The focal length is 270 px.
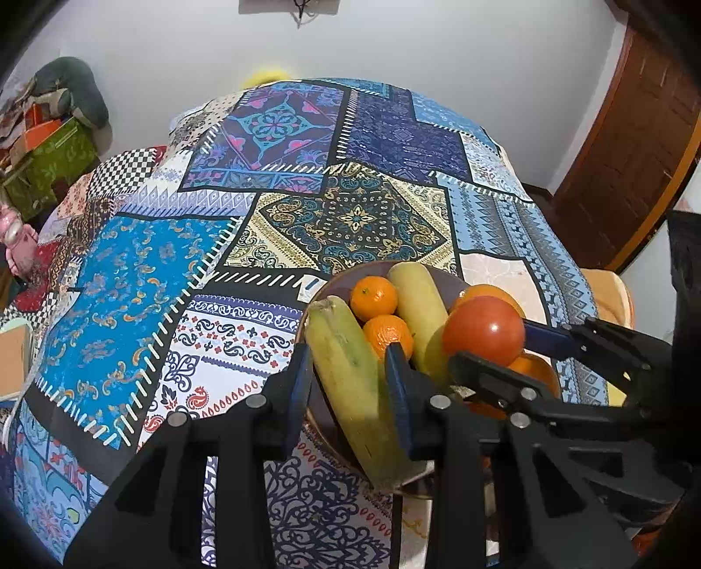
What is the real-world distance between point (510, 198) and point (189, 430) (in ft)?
1.470

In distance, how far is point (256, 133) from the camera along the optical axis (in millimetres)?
335

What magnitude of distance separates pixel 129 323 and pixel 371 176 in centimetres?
29.3

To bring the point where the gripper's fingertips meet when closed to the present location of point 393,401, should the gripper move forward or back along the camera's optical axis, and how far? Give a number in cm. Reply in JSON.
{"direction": "back", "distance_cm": 3.6}

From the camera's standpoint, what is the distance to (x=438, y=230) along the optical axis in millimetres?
295

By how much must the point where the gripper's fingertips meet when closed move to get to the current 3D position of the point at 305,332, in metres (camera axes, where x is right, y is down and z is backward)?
(-0.027, -0.005, -0.026)

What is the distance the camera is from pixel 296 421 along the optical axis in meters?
0.080

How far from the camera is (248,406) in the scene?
0.236ft

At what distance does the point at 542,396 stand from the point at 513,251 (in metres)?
0.253

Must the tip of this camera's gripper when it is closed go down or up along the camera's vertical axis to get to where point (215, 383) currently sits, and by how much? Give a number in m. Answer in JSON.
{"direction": "down", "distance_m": 0.030}

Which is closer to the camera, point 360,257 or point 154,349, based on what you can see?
point 154,349

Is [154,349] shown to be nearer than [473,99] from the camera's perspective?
Yes

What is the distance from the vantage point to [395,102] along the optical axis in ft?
1.438

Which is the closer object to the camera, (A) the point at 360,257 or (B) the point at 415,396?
(B) the point at 415,396

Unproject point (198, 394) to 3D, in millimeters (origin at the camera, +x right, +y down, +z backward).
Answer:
(-99, 72, -142)

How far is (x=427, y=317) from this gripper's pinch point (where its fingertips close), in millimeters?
72

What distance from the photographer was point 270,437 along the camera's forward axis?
0.215 feet

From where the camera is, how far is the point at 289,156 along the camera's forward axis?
32.4 centimetres

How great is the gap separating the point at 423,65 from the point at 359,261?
1265 mm

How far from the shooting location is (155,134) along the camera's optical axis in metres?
0.905

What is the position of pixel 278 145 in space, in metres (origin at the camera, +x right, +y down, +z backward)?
(-0.102, -0.190, -0.329)

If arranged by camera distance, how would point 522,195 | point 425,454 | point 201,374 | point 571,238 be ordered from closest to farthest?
point 425,454 → point 201,374 → point 522,195 → point 571,238

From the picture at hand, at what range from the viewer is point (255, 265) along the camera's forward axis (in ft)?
0.733

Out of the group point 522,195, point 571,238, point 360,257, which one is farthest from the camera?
point 571,238

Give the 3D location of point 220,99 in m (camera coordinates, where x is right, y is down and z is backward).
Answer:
(-0.269, -0.375, -0.409)

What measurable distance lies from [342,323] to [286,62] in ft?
4.005

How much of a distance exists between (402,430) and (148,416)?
0.162 meters
